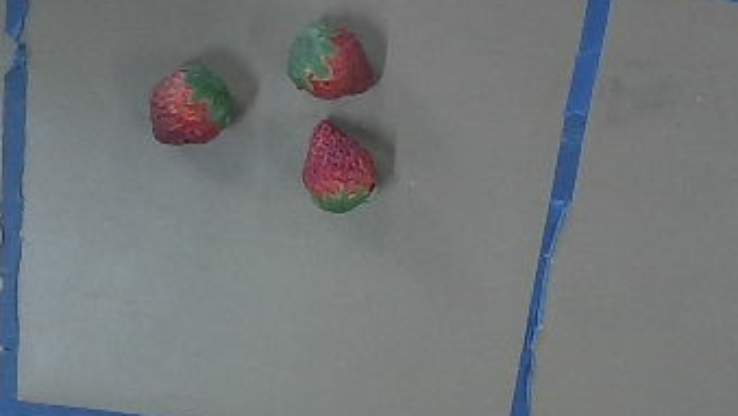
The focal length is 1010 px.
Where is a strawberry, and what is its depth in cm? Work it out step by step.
Location: (338, 170)
Edge pixels: (310, 146), (364, 200)
Apparent size = √((364 - 310)² + (200 - 146)²) = 76 px
Physical size ≈ 3.2 cm
Distance from the camera = focal length · physical size / apparent size = 1010 · 3.2 / 76 = 42.5 cm
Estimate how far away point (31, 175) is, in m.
0.45
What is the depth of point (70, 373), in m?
0.47
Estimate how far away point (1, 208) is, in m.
0.45
